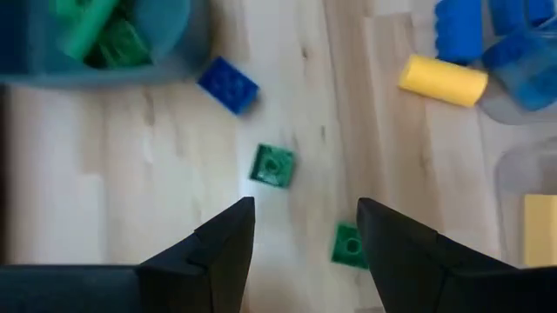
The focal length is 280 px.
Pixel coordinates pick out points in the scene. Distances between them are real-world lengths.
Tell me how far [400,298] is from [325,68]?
22.5 cm

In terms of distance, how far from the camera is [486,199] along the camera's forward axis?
0.244 meters

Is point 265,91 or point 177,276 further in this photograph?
point 265,91

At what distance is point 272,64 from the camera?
26.6 cm

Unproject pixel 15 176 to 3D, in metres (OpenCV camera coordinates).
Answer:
(-0.257, 0.017, 0.270)

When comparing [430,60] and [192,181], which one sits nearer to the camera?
[430,60]

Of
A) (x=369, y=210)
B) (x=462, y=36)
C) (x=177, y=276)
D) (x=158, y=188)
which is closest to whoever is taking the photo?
(x=177, y=276)

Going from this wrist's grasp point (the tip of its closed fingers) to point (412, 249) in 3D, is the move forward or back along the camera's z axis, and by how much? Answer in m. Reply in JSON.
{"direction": "back", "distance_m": 0.042}

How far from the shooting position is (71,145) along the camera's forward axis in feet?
0.884

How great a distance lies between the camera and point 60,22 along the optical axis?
11.05 inches

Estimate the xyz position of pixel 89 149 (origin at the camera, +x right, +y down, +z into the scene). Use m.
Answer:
(-0.184, -0.008, 0.268)

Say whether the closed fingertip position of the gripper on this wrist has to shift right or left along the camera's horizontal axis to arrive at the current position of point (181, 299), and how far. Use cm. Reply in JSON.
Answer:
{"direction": "left", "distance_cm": 2.6}

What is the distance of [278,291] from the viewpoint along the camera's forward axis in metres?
0.247

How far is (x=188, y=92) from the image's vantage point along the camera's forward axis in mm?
268

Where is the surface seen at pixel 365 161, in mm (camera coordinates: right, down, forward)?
(76, 2, 253)

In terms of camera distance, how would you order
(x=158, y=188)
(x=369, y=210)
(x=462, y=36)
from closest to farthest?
(x=369, y=210), (x=462, y=36), (x=158, y=188)

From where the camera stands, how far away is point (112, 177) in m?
0.265

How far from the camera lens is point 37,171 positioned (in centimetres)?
26.9

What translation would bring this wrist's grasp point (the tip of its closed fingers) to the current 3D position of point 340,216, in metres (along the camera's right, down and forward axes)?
(0.043, 0.032, 0.140)

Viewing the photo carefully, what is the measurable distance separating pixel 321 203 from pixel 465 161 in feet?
0.435

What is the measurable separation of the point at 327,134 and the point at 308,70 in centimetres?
6.3

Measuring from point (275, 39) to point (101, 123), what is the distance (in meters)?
0.186

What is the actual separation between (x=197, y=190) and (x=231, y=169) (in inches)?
1.48

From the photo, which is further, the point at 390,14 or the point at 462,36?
the point at 390,14

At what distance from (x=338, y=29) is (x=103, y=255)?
305mm

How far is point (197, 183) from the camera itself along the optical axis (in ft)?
0.853

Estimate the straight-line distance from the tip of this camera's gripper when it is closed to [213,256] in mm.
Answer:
54
